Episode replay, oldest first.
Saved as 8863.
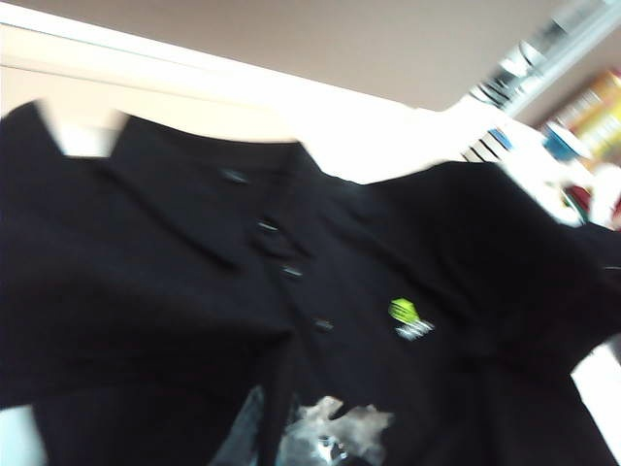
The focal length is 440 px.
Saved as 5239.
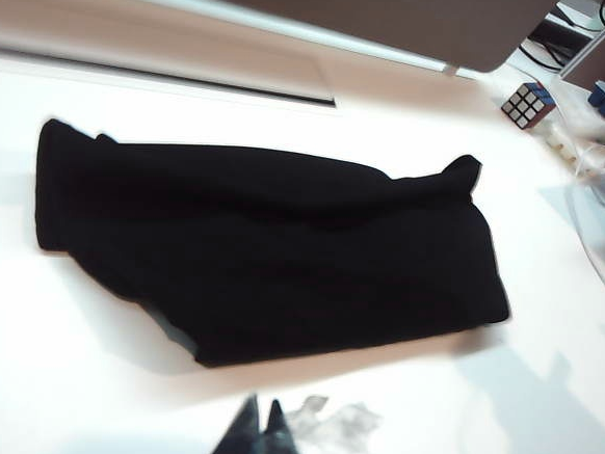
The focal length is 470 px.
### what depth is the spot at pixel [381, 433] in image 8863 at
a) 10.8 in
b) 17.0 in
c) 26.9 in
a)

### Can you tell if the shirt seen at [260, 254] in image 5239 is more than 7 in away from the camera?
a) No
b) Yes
b)

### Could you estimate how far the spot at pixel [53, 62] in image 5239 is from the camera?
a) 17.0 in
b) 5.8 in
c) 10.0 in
a)

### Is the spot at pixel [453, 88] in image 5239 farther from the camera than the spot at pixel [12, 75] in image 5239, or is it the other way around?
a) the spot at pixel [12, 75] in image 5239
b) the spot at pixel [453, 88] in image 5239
b)

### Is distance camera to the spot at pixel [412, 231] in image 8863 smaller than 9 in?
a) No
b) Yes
a)

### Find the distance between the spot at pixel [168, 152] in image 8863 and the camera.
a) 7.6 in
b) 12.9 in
b)

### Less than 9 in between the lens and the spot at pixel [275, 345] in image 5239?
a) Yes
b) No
b)

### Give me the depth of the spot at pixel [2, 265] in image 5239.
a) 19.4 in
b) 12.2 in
b)

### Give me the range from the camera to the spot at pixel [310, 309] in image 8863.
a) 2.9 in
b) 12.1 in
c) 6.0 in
b)

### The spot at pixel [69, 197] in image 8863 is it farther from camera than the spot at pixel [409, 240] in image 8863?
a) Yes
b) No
b)

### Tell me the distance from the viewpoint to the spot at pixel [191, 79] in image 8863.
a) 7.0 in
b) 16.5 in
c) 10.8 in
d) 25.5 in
b)

